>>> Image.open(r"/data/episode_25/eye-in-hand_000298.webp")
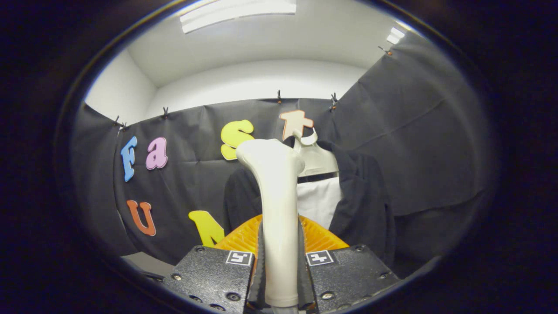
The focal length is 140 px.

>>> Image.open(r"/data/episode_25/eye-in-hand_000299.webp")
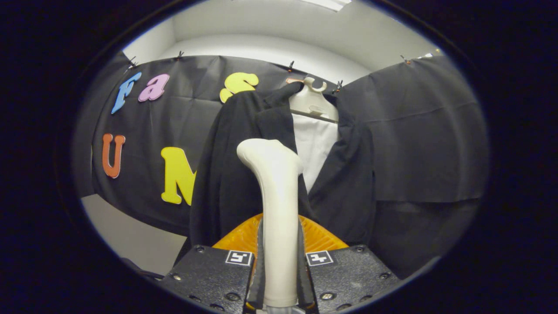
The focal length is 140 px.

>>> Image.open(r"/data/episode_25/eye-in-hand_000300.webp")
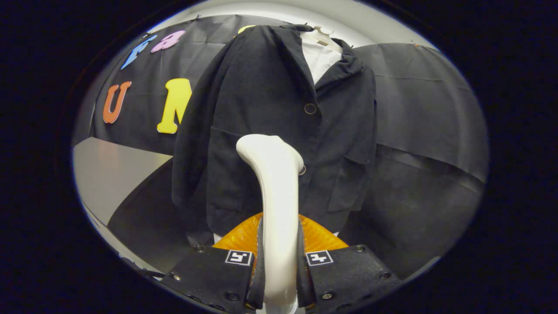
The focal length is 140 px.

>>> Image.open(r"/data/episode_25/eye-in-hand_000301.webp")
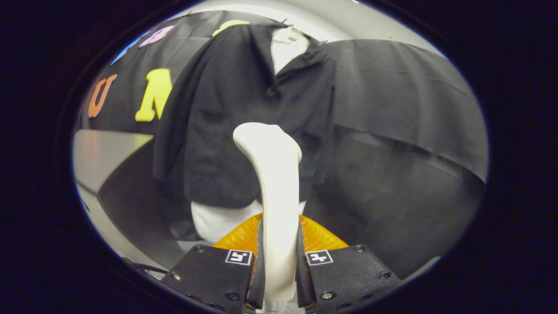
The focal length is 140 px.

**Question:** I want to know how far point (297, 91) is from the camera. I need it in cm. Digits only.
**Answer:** 31.6

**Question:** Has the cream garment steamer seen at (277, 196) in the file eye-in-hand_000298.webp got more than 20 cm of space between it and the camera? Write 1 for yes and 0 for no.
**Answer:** 0

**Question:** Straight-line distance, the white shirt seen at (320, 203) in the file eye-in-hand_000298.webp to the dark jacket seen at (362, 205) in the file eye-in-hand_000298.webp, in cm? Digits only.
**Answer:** 8.9

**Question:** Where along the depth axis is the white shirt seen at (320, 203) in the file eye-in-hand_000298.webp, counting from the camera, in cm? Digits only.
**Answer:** 26.7

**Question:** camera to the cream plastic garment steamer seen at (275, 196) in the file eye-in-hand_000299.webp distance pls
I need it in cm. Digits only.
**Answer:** 12.0

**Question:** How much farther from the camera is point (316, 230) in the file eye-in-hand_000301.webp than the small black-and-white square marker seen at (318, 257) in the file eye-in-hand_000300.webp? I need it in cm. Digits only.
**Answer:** 4.4

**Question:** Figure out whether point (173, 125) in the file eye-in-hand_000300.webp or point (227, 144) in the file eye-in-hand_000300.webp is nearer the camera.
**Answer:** point (227, 144) in the file eye-in-hand_000300.webp

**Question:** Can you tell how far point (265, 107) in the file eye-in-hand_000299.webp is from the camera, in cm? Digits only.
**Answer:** 28.3

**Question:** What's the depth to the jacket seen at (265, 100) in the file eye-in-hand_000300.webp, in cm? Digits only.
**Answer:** 23.0

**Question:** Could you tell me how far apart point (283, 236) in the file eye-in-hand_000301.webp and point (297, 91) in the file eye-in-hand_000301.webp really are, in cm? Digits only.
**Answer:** 34.6

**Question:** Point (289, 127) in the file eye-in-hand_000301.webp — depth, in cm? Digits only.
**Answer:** 32.9

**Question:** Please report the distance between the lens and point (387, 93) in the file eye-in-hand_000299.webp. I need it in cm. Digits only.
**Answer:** 43.6

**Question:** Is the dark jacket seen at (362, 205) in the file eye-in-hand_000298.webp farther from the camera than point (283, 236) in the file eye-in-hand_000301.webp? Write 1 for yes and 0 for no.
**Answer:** 1

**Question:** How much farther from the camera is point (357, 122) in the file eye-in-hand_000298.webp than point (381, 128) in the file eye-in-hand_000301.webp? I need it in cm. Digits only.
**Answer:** 17.4

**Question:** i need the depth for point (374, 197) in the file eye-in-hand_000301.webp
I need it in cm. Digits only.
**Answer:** 50.2

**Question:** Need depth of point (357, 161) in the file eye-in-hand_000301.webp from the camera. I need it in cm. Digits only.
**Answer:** 57.4

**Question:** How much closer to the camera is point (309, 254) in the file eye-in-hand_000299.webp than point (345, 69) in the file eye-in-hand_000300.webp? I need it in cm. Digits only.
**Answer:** 16.6

